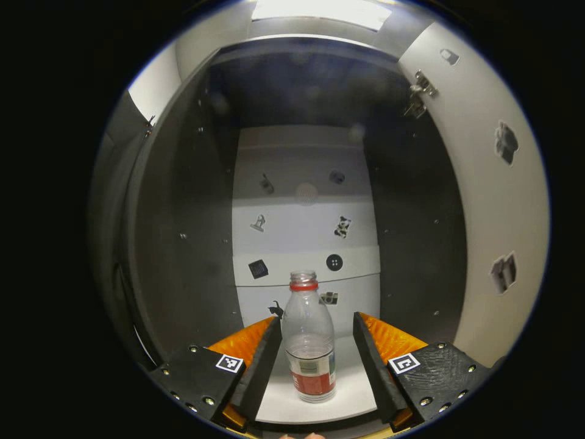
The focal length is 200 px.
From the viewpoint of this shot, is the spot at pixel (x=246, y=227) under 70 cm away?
yes
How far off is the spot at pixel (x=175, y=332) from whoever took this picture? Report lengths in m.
about 0.154 m
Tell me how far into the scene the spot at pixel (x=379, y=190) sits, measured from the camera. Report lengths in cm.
about 37.0 cm
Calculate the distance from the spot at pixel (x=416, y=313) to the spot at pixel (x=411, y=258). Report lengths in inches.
about 4.4 in
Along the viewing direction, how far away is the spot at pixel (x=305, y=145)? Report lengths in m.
about 0.466 m
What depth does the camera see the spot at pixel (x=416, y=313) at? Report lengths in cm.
about 23.3 cm
